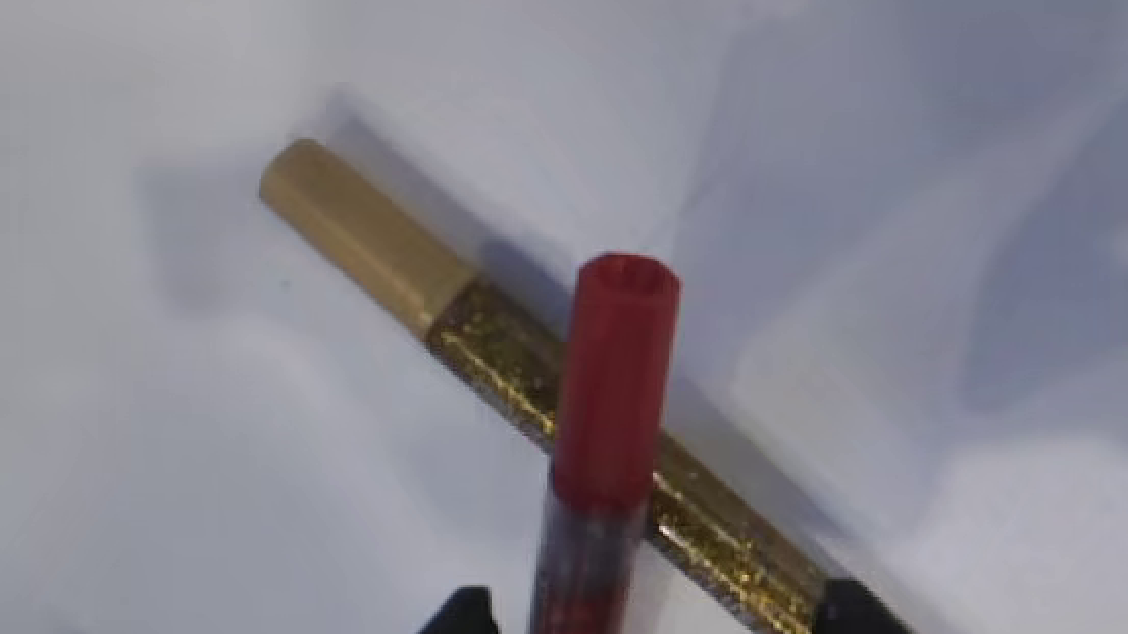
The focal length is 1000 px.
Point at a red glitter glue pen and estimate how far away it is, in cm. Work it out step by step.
Pixel: (586, 561)
Endpoints: (536, 566), (631, 580)
Size in the image = √((631 - 536)² + (580 - 566)²) = 96 px
True size ≈ 1.4 cm
Depth = focal length × true size / size in the image = 1000 × 1.4 / 96 = 14.6 cm
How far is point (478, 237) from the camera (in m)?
0.151
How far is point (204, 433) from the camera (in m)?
0.179
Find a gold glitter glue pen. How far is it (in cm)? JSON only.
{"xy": [533, 367], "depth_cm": 14.5}
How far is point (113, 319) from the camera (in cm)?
17.5
